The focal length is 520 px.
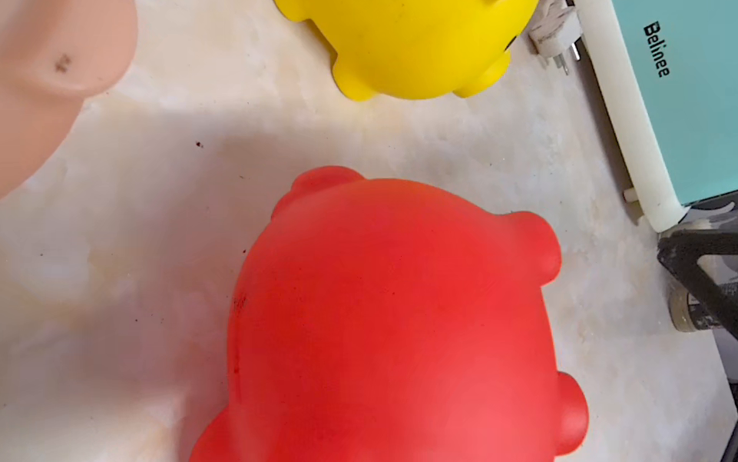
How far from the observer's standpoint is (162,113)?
0.196 m

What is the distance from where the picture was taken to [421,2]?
0.704 feet

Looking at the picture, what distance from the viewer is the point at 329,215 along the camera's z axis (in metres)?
0.142

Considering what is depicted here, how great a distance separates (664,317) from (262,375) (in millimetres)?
492

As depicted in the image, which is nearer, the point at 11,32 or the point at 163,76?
the point at 11,32

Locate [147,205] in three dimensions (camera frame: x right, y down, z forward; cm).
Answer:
(-8.2, -0.9, 18.3)

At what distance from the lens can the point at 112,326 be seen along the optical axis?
16.4 centimetres

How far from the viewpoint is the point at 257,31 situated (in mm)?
240

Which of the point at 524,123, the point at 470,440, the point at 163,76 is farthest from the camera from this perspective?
the point at 524,123

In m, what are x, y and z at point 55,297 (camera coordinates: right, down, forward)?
(-0.100, 0.020, 0.154)

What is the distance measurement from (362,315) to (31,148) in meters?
0.080

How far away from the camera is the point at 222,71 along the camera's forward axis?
0.723 feet

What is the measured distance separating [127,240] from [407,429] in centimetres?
11.5

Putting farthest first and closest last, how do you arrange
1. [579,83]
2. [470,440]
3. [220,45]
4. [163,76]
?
[579,83], [220,45], [163,76], [470,440]

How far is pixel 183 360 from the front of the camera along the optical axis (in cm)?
17.8

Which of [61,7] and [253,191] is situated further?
[253,191]

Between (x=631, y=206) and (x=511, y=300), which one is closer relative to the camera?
(x=511, y=300)

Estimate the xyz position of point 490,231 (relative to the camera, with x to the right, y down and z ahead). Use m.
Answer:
(0.033, 0.001, 0.148)

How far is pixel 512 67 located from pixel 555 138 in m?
0.068

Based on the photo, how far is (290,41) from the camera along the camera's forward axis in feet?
0.833

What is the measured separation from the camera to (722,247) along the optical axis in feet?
0.773

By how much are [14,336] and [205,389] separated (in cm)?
6.5

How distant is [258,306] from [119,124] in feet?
0.314
